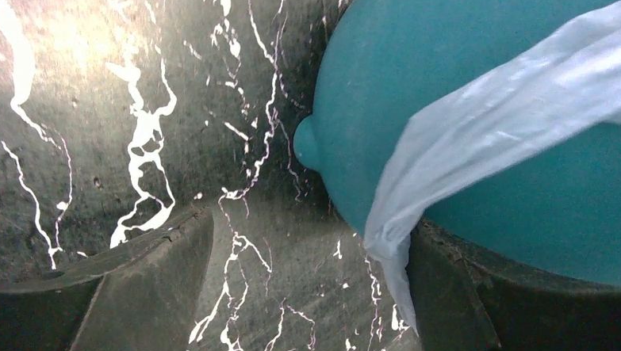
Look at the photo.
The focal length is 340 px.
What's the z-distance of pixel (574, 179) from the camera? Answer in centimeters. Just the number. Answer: 10.2
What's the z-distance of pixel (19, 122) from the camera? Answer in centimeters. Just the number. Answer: 13.2
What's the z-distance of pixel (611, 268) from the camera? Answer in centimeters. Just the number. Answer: 10.3
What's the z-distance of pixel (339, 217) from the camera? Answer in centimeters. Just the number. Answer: 26.1
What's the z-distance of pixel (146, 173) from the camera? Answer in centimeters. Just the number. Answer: 16.6
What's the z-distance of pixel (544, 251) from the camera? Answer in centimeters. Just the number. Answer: 11.0
